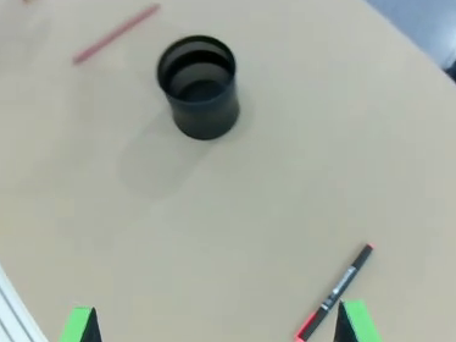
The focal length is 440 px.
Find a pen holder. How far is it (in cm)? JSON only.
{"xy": [195, 69], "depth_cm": 50.5}
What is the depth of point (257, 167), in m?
0.510
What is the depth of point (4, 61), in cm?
58.5
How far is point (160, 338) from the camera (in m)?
0.469
